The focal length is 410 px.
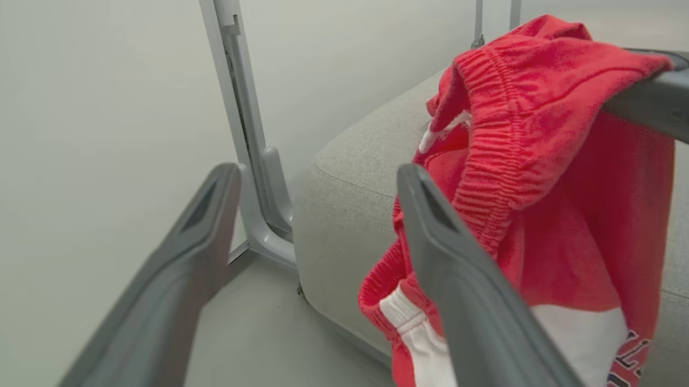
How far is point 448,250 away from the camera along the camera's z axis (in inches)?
3.16

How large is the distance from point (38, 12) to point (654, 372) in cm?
69.1

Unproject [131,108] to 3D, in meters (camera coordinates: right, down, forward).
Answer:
(-0.304, -0.121, 0.563)

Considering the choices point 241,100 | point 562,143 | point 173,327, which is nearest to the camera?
point 173,327

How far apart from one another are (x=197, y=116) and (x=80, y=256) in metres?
0.27

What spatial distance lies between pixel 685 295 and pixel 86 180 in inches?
25.59

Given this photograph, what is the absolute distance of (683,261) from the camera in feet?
1.04

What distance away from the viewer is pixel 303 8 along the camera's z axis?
773 millimetres

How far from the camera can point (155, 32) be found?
557mm

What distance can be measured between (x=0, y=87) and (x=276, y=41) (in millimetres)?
439

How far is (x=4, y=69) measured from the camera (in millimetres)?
431

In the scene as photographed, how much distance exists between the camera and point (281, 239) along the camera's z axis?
0.83m

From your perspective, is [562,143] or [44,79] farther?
[44,79]

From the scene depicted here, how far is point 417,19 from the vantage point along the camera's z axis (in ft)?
3.72

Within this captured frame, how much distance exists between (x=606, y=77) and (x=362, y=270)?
382 millimetres

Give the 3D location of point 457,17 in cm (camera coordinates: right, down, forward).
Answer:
(38.1, -59.4, 133.0)

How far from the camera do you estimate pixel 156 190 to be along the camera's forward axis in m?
0.63

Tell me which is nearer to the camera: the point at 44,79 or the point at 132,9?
the point at 44,79

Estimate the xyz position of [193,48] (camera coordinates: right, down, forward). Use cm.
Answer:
(-23.6, -22.7, 61.2)

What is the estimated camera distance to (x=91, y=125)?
1.730 feet

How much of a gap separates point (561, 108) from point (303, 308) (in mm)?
692

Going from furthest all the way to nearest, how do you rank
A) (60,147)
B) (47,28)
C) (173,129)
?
(173,129) > (60,147) > (47,28)

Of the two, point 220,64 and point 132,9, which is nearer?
point 132,9
